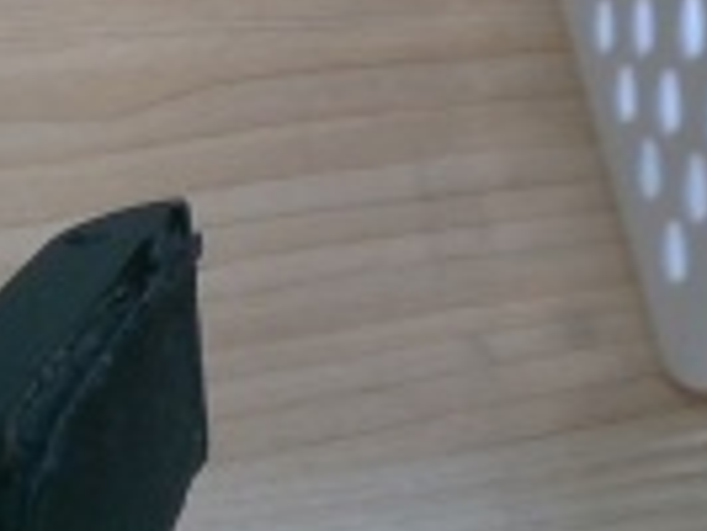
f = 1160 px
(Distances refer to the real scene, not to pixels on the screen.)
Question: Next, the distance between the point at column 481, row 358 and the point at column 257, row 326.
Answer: About 1.4 in

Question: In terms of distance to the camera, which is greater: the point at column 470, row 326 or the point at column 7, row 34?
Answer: The point at column 7, row 34

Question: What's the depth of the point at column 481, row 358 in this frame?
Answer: About 7.1 in

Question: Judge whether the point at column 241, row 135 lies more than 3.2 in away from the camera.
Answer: Yes

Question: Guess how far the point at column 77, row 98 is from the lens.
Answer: About 8.1 in

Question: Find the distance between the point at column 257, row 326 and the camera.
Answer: About 7.2 in

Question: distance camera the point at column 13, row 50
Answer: About 8.3 in

